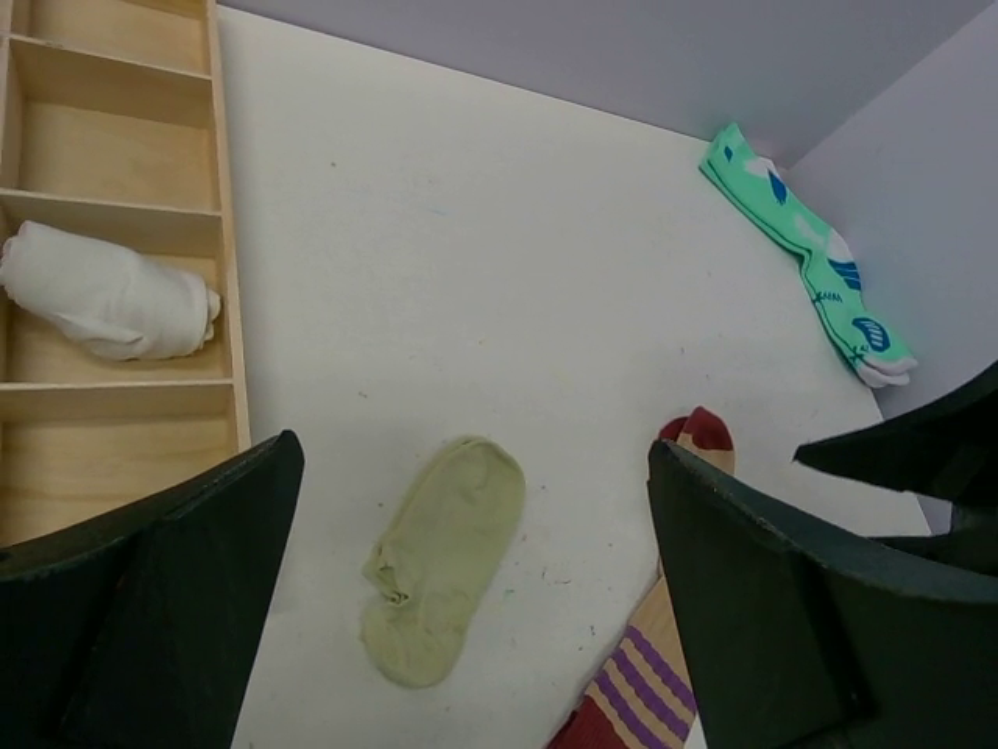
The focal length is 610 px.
When the white roll is dragged toward the photo's centre, which side of it leads, right or left? right
In a NumPy image array indexed as img[row, col] with row 0 at the top, is the row index of the pale olive-green sock at <434, 560> smaller than that of the white roll? no
Would a student be correct in claiming the camera is closer to the pale green sock at <746, 178> than to the white roll? no
From the viewpoint of someone facing the lens, which side is the pale green sock at <746, 178> on when compared to the white roll, left or right? left
To drag a cursor across this photo from the pale green sock at <746, 178> to the pale olive-green sock at <434, 560>, which way would you move the mouse, right or left? left
